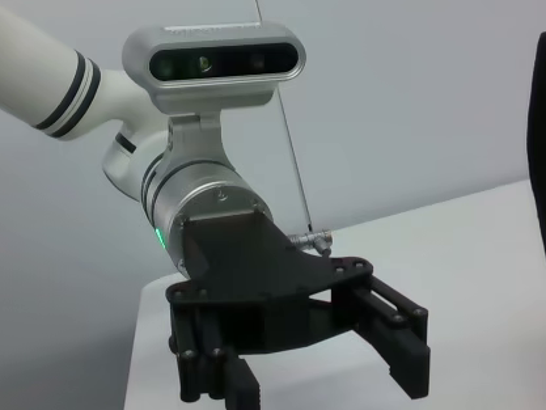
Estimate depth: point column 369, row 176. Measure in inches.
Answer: 33.5
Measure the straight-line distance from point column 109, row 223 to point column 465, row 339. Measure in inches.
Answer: 17.0
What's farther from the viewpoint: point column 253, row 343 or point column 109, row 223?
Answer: point column 109, row 223
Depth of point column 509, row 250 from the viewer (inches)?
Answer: 26.1
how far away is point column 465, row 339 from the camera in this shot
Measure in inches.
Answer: 21.3
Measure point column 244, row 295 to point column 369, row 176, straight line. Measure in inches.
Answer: 20.1
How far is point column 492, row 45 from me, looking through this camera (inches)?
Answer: 32.7
